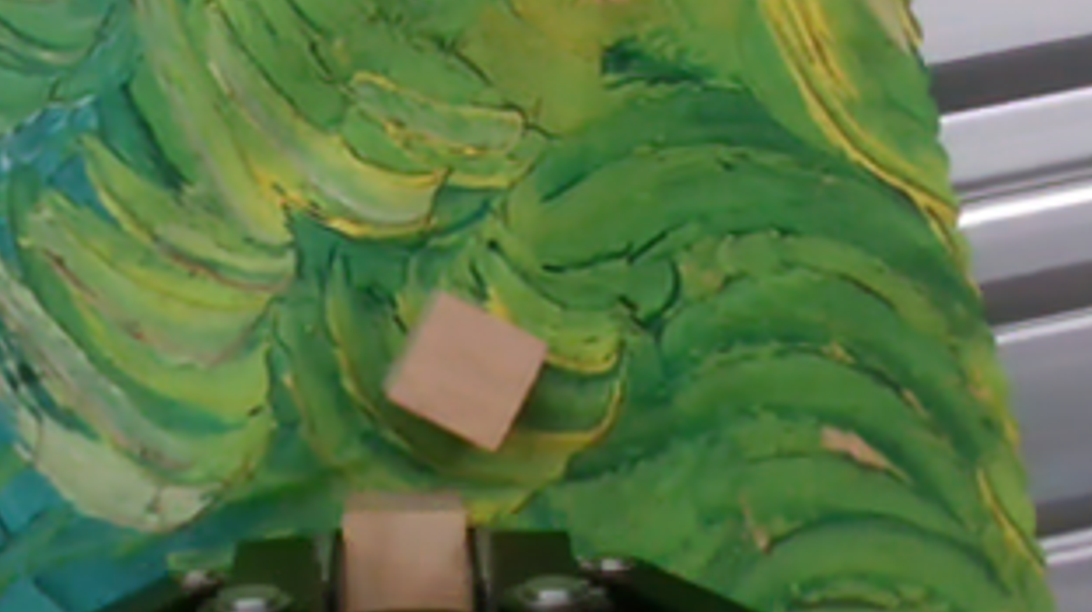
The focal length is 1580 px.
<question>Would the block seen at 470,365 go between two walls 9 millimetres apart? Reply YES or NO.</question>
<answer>NO</answer>
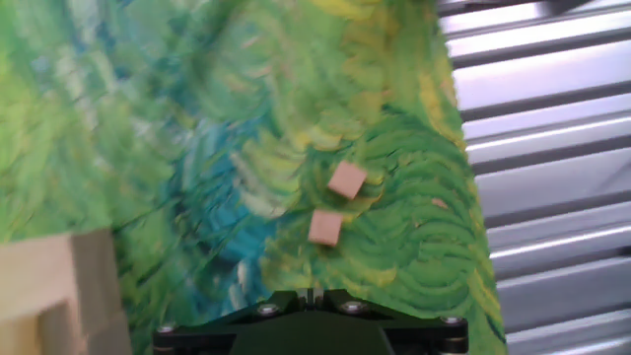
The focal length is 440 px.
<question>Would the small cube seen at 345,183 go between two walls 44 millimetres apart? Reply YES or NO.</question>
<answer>YES</answer>
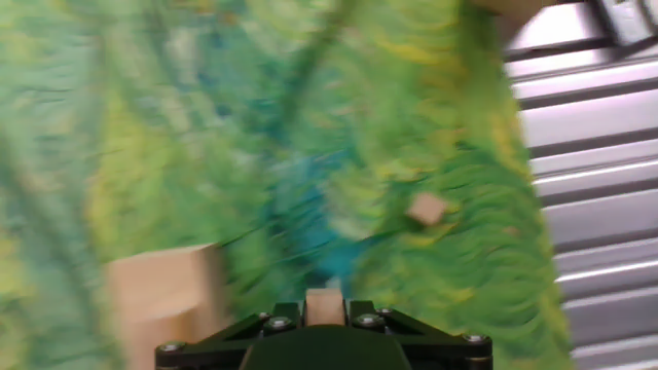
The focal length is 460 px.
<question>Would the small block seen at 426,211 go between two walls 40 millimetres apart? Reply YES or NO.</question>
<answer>YES</answer>
